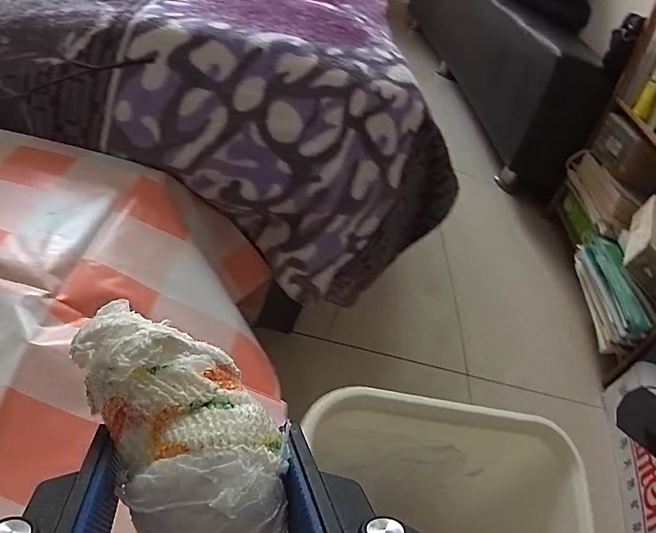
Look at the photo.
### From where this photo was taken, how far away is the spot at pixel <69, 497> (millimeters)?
Maybe 74 millimeters.

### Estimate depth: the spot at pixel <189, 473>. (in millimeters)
87 millimeters, roughly.

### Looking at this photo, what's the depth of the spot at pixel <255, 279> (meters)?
Depth: 0.474 meters.

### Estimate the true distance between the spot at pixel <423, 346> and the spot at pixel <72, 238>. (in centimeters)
About 53.4 centimeters.

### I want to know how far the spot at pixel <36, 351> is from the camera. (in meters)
Roughly 0.224 meters.

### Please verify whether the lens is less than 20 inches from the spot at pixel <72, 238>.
yes

